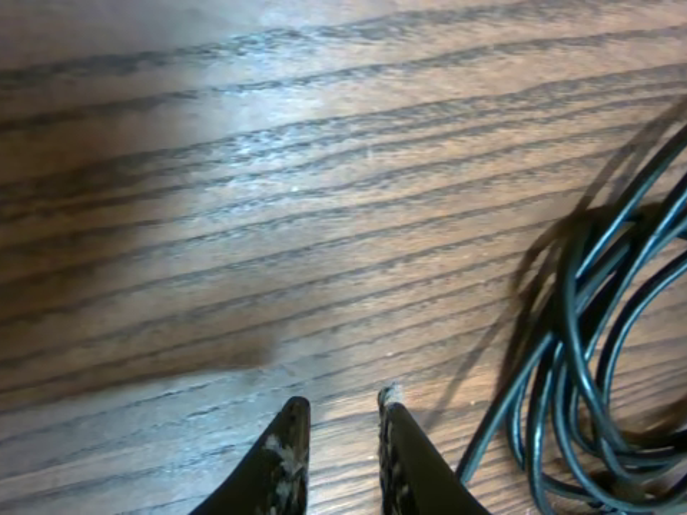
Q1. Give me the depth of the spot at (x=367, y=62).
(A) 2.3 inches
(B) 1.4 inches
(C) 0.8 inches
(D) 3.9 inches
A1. D

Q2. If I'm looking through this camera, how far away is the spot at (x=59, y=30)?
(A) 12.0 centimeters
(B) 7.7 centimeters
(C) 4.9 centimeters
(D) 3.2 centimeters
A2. B

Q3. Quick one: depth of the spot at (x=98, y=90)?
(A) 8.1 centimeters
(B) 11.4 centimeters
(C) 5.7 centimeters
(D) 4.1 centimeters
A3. A

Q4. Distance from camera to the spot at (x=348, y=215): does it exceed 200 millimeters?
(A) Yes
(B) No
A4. B

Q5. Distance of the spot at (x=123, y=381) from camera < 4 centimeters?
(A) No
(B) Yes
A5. A

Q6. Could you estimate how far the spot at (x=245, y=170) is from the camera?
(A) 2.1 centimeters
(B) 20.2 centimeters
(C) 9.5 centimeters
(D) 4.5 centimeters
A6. C

